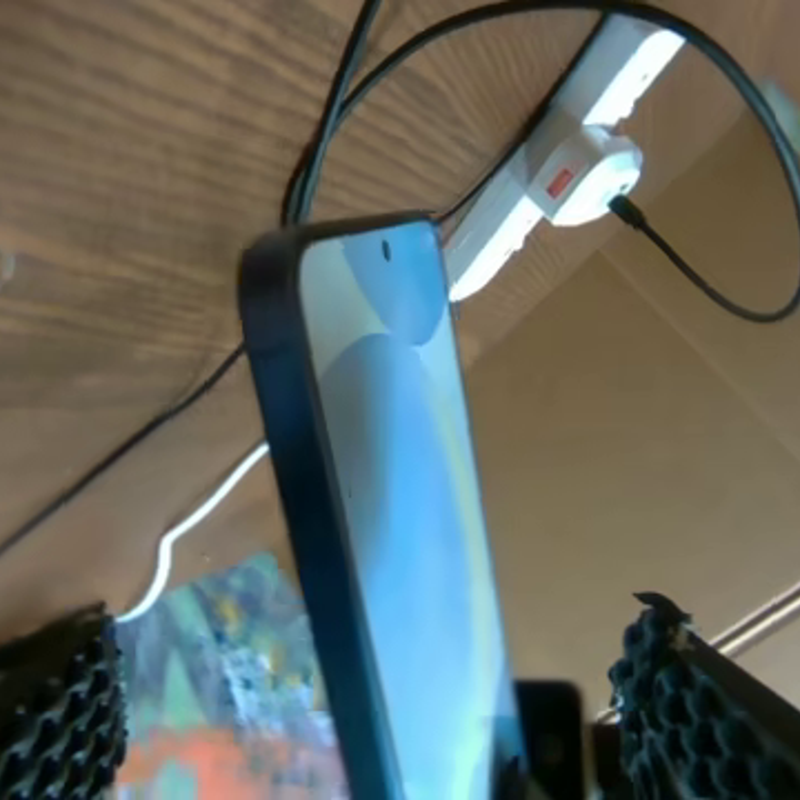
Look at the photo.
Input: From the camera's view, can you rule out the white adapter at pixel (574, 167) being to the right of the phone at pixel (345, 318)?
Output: no
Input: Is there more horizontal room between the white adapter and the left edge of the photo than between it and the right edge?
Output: yes
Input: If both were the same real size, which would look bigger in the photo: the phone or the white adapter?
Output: the phone
